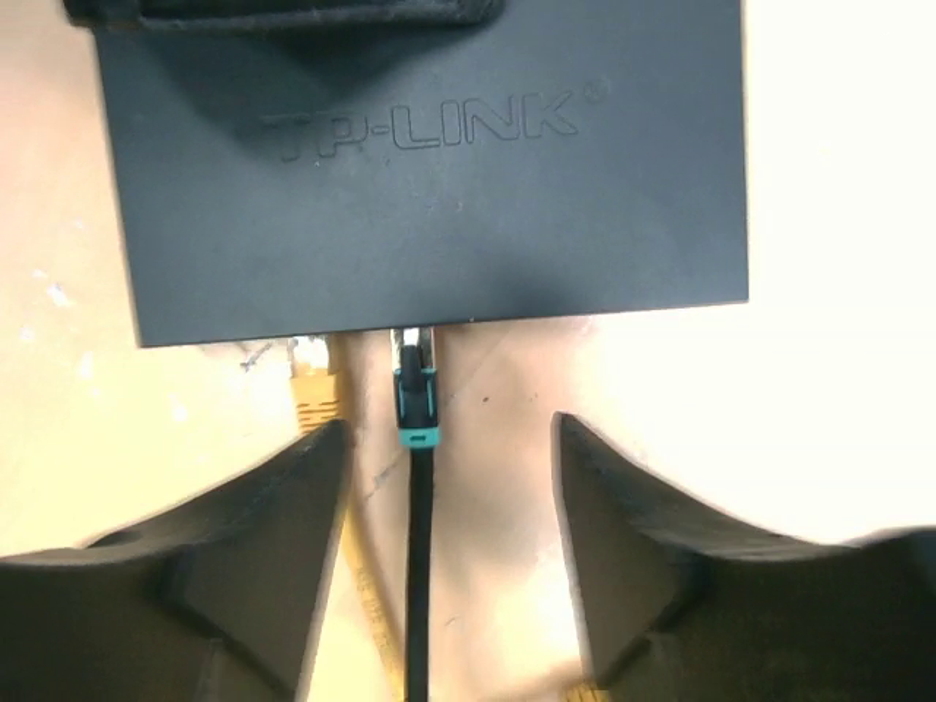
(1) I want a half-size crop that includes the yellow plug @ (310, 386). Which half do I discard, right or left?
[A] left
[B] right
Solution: [B] right
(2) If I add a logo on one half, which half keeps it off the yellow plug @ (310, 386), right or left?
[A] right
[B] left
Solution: [A] right
